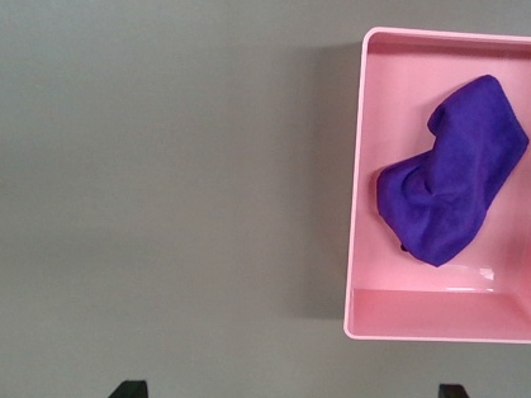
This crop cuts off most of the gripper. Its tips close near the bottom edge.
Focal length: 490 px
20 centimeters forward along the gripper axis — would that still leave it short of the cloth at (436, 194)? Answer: Yes
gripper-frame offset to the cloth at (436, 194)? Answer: 13.2 centimeters to the right; 3.9 centimeters up; 39.1 centimeters forward
